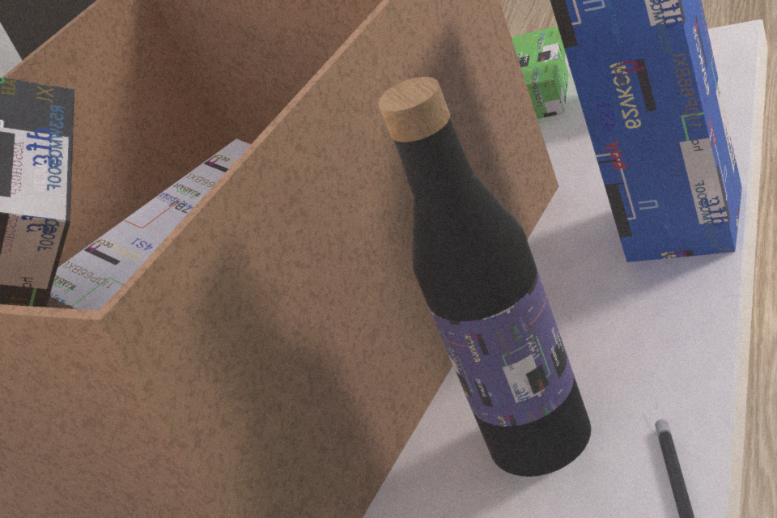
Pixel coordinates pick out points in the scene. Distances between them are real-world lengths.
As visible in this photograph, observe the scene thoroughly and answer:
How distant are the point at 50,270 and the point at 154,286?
0.144 m

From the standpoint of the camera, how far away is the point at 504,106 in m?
0.804

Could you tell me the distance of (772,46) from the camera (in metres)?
2.228

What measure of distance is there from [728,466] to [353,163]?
258 millimetres

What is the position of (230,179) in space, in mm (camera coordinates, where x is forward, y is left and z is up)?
(572, 77, 39)

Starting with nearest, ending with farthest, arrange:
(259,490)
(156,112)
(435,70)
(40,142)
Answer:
(259,490), (40,142), (435,70), (156,112)

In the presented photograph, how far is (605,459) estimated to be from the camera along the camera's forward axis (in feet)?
2.111

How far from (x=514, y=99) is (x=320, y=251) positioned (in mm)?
244

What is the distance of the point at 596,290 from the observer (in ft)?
2.504

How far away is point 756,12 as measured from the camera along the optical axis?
2356 mm

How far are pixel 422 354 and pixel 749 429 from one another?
0.901 metres

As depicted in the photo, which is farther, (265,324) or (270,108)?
(270,108)

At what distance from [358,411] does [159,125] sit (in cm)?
37.4

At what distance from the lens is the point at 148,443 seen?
0.557 meters

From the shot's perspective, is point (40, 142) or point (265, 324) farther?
point (40, 142)

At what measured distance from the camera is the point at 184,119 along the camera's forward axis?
964 mm

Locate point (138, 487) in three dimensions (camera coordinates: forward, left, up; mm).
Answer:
(593, 126, -115)

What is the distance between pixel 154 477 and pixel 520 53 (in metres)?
0.556

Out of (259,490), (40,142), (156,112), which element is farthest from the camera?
(156,112)

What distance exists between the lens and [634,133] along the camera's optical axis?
2.336 ft

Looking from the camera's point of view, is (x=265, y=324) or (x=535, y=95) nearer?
(x=265, y=324)

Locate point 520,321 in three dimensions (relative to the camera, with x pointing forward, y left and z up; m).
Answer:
(0.595, -0.067, -0.032)

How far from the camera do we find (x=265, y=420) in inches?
23.54
